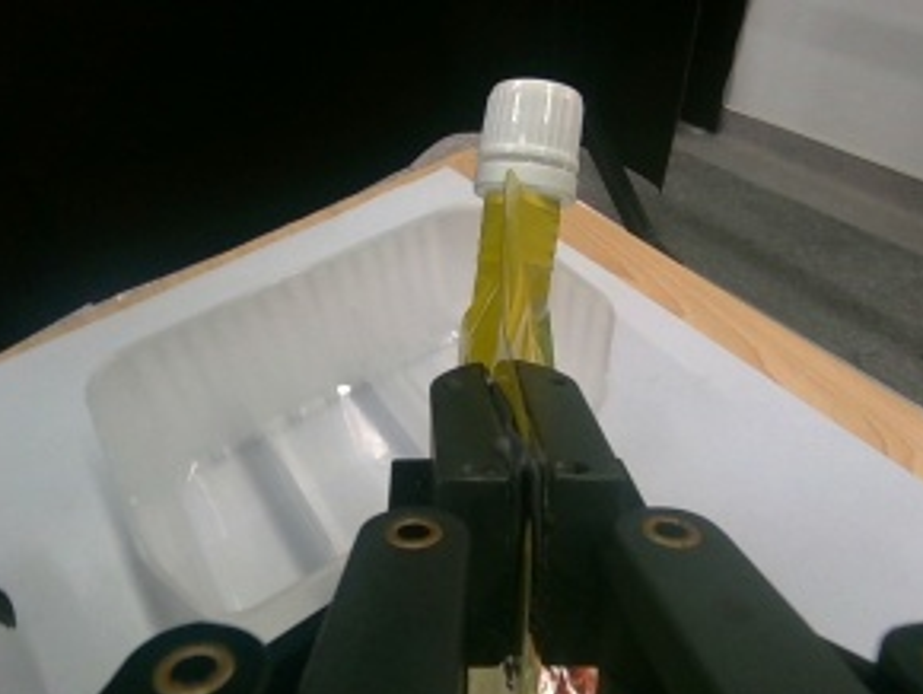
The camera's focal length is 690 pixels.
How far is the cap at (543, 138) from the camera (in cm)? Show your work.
Physical size ≈ 1.9 cm
Endpoints: (482, 134), (577, 141)
Size in the image = √((577 − 482)² + (141 − 134)²) = 95 px
Depth = focal length × physical size / size in the image = 690 × 1.9 / 95 = 13.8 cm
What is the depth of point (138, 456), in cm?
35.1
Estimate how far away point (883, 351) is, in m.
1.274
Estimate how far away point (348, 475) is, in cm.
39.0
